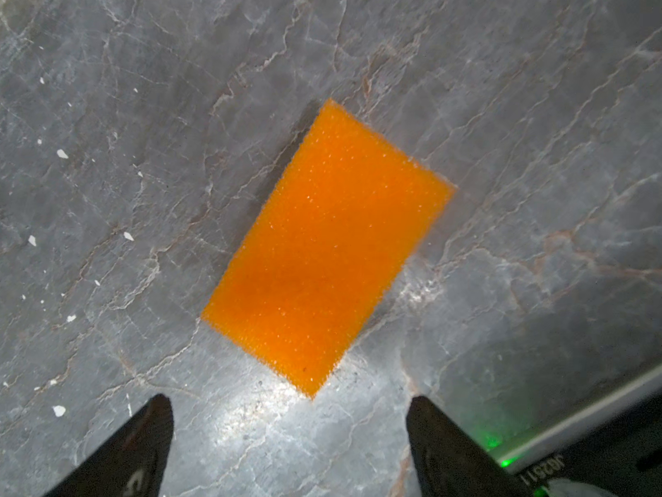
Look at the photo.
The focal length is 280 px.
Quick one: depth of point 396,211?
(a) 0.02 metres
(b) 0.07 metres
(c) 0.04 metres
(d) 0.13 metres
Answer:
d
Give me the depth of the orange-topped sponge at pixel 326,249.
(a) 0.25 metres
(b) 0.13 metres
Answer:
b
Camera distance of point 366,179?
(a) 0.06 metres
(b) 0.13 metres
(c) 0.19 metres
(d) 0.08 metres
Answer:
b
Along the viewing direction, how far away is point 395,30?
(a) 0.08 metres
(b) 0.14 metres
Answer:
b
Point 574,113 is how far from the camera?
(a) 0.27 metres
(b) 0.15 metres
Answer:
b
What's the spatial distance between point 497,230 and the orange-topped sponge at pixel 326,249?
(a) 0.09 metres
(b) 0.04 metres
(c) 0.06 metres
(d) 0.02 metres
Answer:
a
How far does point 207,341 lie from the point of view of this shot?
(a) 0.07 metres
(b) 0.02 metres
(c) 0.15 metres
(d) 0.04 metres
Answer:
c
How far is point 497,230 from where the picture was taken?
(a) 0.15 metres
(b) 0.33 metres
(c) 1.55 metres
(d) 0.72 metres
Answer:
a
